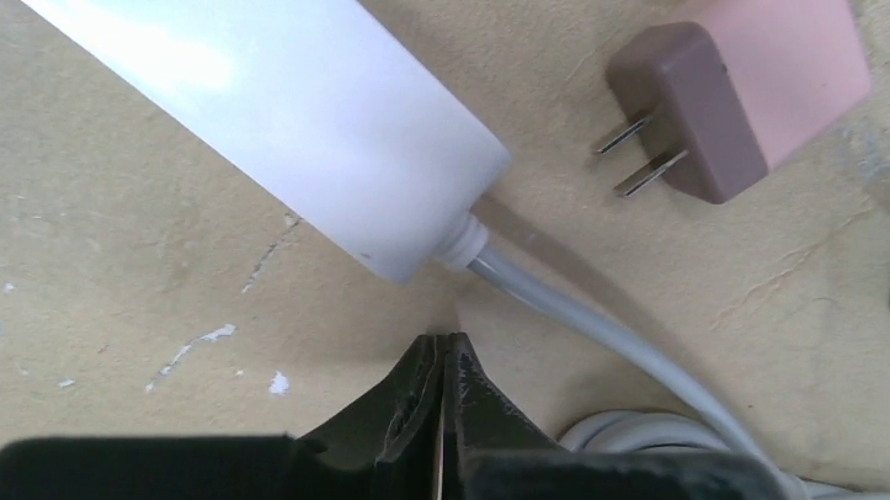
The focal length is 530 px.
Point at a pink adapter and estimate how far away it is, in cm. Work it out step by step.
Pixel: (741, 75)
Endpoints: (680, 8), (784, 161)
Apparent size = sqrt((784 - 680)^2 + (161 - 8)^2) = 185 px
True size: about 4.2 cm
Distance = focal length * true size / apparent size = 530 * 4.2 / 185 = 12.0 cm
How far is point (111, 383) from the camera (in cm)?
14.0
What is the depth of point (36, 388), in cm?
13.7
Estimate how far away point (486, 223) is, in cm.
14.2
